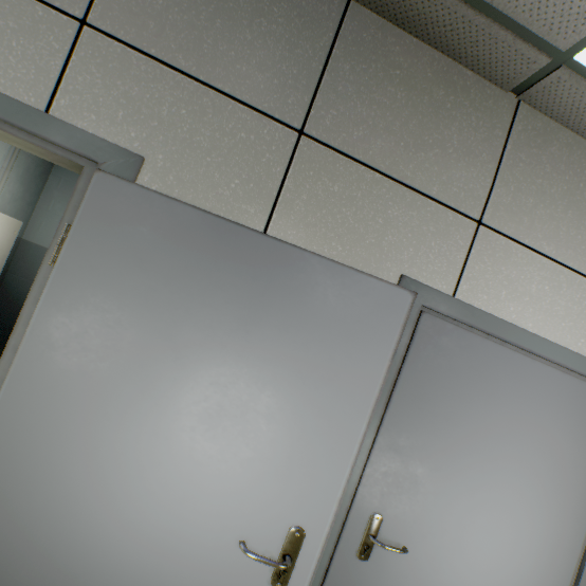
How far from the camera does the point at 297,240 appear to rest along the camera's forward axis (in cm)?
156

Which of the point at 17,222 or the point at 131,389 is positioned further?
the point at 17,222

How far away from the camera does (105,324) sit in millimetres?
1230

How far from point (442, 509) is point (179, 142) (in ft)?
6.97

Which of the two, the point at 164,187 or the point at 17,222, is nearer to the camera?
the point at 164,187

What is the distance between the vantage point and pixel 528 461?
1795 millimetres

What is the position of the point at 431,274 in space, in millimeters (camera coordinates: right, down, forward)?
(679, -88, 1716)

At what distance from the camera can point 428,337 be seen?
168 centimetres

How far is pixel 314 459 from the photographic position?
1.24 metres

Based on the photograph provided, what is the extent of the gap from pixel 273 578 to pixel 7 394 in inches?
46.3

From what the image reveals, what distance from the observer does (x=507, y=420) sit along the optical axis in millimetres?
1772

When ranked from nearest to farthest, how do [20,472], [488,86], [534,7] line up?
[20,472] < [534,7] < [488,86]

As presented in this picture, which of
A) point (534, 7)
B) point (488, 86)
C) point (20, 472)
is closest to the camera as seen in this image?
point (20, 472)

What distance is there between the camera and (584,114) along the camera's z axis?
1812mm

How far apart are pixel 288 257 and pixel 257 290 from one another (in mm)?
172

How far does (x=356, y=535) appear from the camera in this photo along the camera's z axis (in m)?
1.57

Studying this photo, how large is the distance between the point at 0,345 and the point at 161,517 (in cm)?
480

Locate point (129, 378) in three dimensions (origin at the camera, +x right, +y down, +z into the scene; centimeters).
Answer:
(-61, 32, 122)

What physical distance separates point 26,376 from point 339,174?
1534 mm

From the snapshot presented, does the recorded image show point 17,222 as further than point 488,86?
Yes

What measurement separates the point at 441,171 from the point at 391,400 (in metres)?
1.15

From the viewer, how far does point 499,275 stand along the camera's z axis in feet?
5.93

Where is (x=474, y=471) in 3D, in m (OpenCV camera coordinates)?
(0.91, 0.90, 1.72)
